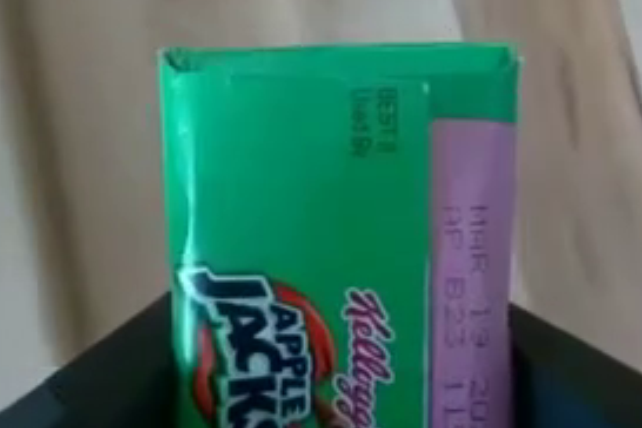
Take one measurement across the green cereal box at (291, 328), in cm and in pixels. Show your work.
Real size ≈ 3.4 cm
Endpoints: (175, 330), (506, 327)
Size in pixels = √((506 − 175)² + (330 − 327)²) = 331 px
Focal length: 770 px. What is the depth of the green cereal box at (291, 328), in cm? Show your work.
Depth = focal length × real size ÷ size in pixels = 770 × 3.4 ÷ 331 = 7.9 cm
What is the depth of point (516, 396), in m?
0.084
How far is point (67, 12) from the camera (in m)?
0.233
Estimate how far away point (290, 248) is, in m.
0.076
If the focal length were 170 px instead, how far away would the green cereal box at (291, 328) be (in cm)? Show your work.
Depth = focal length × real size ÷ size in pixels = 170 × 3.4 ÷ 331 = 1.7 cm
